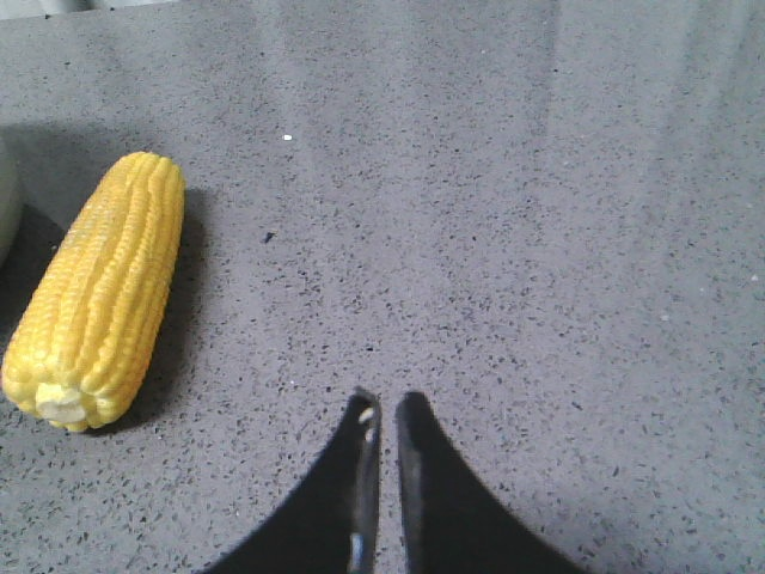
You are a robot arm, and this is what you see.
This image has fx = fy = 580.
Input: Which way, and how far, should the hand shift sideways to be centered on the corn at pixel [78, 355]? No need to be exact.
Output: Left 4 in
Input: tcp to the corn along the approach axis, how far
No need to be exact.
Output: About 4 in
